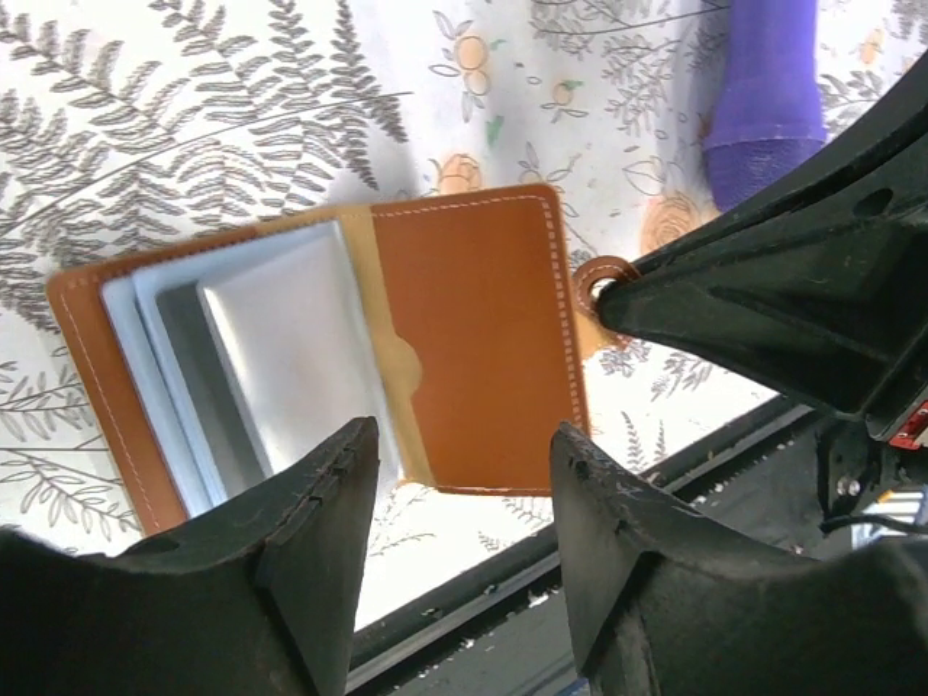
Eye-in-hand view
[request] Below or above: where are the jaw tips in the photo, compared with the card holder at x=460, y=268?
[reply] In the photo, the jaw tips are below the card holder at x=460, y=268.
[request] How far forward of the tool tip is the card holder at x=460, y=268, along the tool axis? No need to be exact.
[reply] Something like 6 cm.
